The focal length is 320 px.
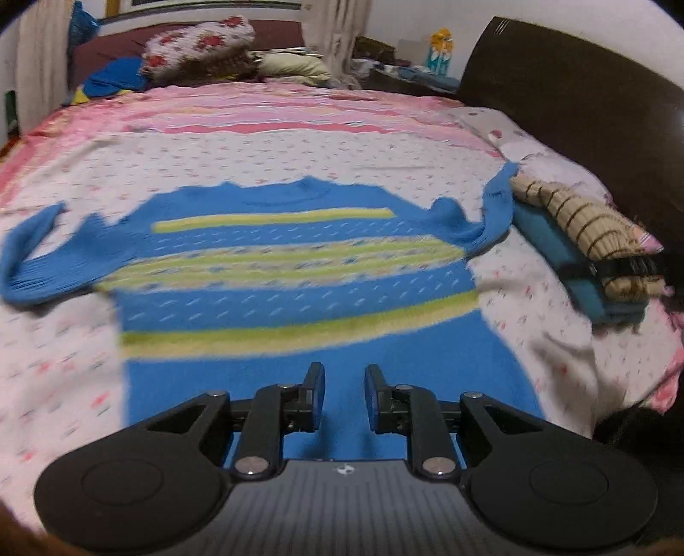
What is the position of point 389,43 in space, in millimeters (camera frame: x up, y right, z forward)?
(1857, 329, 1778)

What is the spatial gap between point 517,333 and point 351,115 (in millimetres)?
699

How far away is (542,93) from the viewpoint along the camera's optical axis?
3.080 feet

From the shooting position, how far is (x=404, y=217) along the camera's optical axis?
38.9 cm

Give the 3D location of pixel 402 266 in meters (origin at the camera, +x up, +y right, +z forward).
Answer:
(0.031, 0.058, 0.319)

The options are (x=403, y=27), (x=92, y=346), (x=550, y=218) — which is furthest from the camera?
(x=403, y=27)

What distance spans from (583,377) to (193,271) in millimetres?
398

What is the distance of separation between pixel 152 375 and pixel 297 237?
0.197 metres

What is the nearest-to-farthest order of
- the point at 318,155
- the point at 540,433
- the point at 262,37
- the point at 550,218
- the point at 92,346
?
the point at 540,433, the point at 92,346, the point at 550,218, the point at 318,155, the point at 262,37

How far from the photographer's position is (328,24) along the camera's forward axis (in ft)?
4.925

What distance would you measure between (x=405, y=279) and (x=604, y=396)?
29.1 cm

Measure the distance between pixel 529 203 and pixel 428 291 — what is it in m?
0.290

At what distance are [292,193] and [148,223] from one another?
0.183 m

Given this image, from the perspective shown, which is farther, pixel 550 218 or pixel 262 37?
pixel 262 37

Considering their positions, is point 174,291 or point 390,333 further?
point 390,333

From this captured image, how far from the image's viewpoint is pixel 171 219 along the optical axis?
302mm

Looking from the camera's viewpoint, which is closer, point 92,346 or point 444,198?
point 92,346

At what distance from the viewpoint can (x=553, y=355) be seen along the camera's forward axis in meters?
0.284

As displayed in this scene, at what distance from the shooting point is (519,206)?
450 millimetres

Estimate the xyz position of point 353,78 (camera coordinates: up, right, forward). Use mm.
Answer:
(1467, 60, 1778)

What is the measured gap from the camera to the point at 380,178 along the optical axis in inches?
19.67

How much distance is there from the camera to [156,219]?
297 millimetres

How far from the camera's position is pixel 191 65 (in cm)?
112.3
